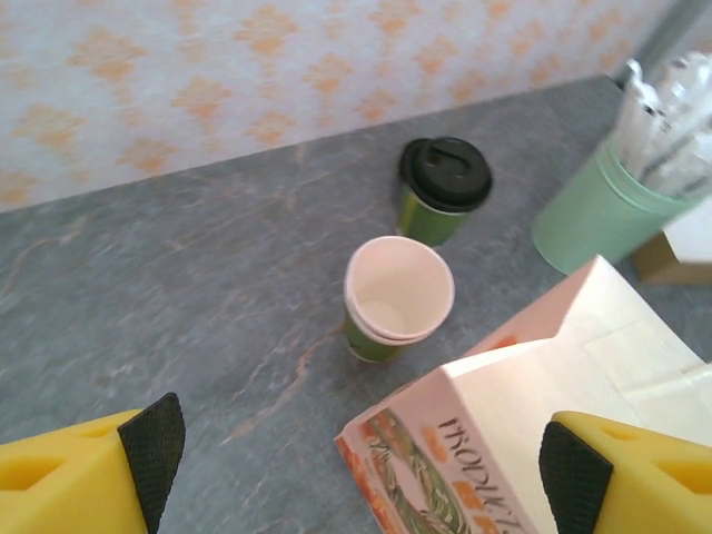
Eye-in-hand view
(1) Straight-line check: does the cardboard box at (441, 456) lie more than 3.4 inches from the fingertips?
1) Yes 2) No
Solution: 1
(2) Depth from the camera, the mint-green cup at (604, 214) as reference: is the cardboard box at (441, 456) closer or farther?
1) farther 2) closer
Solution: 2
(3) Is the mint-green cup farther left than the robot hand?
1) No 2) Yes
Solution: 1
